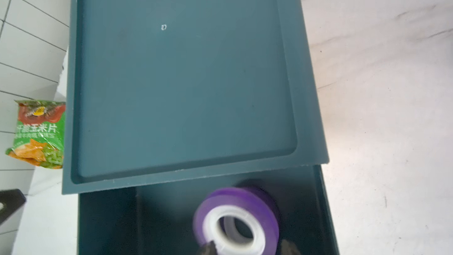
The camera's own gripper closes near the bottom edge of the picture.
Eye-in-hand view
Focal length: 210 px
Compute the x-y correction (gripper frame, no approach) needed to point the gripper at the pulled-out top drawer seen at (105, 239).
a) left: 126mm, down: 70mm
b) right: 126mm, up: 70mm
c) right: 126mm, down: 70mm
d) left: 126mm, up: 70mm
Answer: a
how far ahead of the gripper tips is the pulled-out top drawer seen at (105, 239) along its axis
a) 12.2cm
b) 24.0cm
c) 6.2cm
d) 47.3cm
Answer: c
